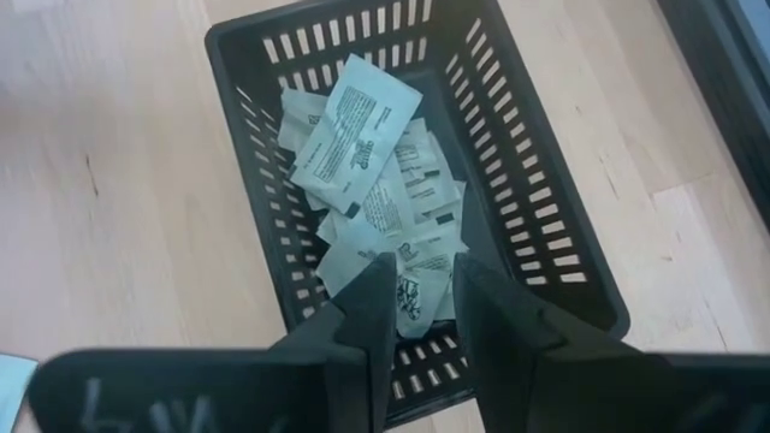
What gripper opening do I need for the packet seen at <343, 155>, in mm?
To grasp the packet seen at <343, 155>, the gripper must open about 34 millimeters.
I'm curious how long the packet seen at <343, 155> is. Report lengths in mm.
In the real world, the longest dimension of the packet seen at <343, 155> is about 61 millimeters.
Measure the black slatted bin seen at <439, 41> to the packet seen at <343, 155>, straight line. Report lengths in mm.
The straight-line distance between the black slatted bin seen at <439, 41> and the packet seen at <343, 155> is 72 millimeters.
